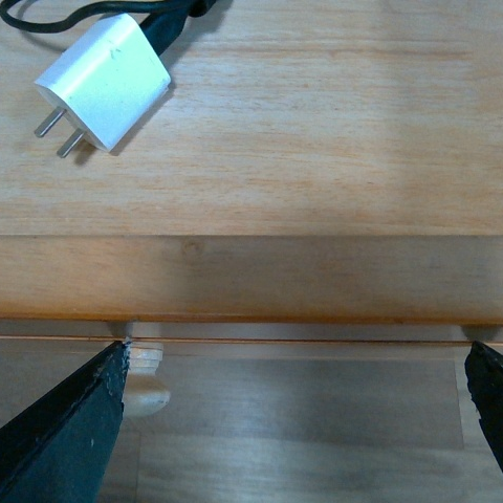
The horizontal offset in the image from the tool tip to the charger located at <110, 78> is 6.5 cm left.
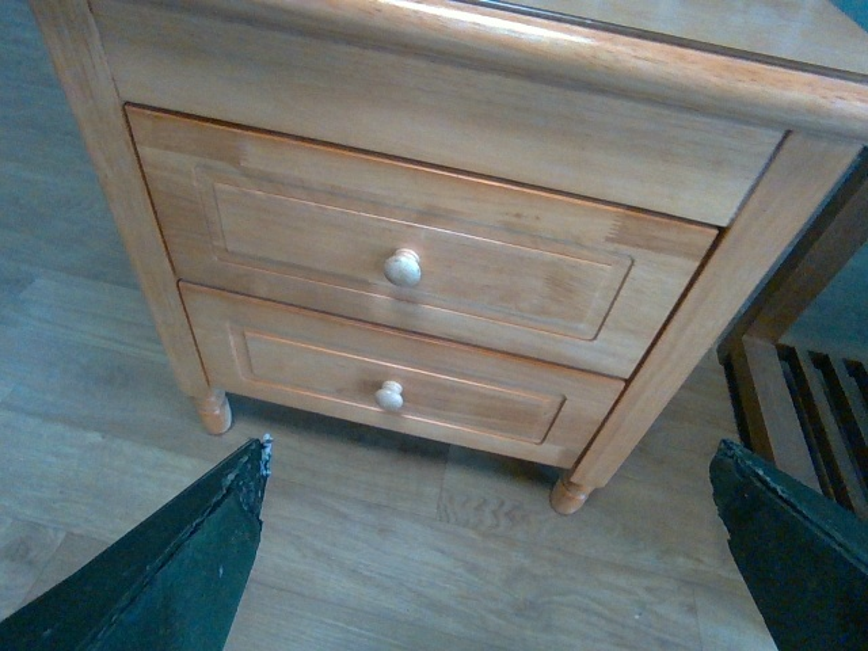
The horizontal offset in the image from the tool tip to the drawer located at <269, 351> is 15.8 cm left.
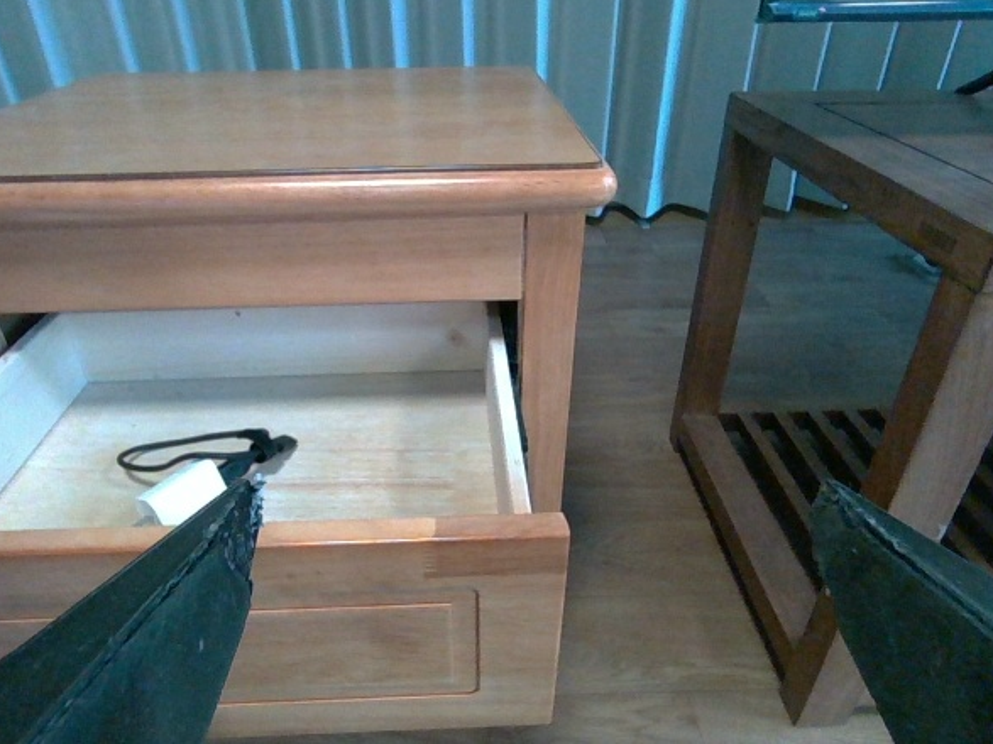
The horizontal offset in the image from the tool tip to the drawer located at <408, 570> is 3.4 cm left.
